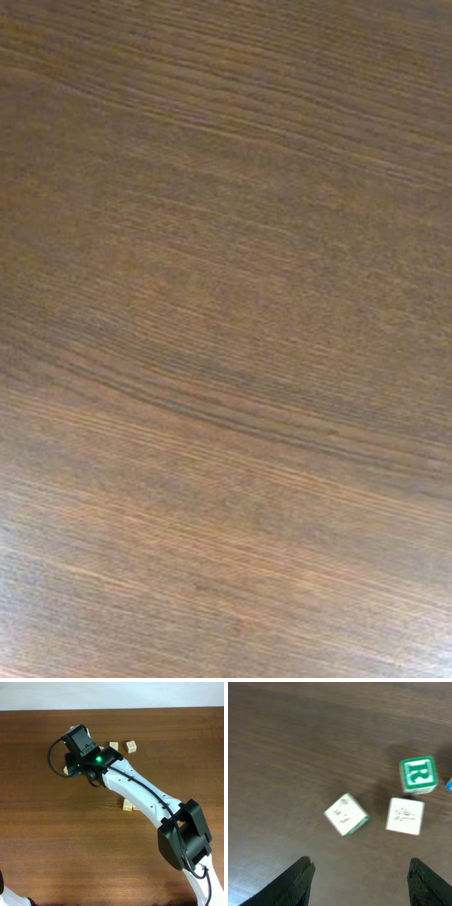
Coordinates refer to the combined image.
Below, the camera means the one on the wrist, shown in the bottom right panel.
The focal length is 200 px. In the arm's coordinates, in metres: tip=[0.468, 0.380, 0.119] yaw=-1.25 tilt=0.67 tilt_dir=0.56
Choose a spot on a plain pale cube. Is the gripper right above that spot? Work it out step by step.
Plain pale cube: pixel (406, 816)
Where the gripper would land: (380, 851)
Error right in the image ≈ 0.027 m
Error up in the image ≈ 0.033 m
Image right, in the arm's axes = (cos(yaw), sin(yaw)) = (cos(-1.25), sin(-1.25)) = (0.315, -0.949)
Image up, in the arm's axes = (-sin(yaw), cos(yaw)) = (0.949, 0.315)
Move = error right × image right + error up × image up = 0.027 × (0.315, -0.949) + 0.033 × (0.949, 0.315) = (0.040, -0.015) m
New position = tip + move = (0.468, 0.380) + (0.040, -0.015) = (0.508, 0.365) m
Distance to move = √(0.040² + (-0.015)²) = 0.043 m
Lined up (within 0.02 m)? 0.043 ≥ 0.02, so no
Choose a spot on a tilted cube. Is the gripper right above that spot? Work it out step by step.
Tilted cube: pixel (347, 814)
Where the gripper would land: (380, 851)
Error right in the image ≈ -0.029 m
Error up in the image ≈ 0.037 m
Image right, in the arm's axes = (cos(yaw), sin(yaw)) = (cos(-1.25), sin(-1.25)) = (0.315, -0.949)
Image up, in the arm's axes = (-sin(yaw), cos(yaw)) = (0.949, 0.315)
Move = error right × image right + error up × image up = -0.029 × (0.315, -0.949) + 0.037 × (0.949, 0.315) = (0.026, 0.039) m
New position = tip + move = (0.468, 0.380) + (0.026, 0.039) = (0.494, 0.419) m
Distance to move = √(0.026² + 0.039²) = 0.047 m
Lined up (within 0.02 m)? 0.047 ≥ 0.02, so no
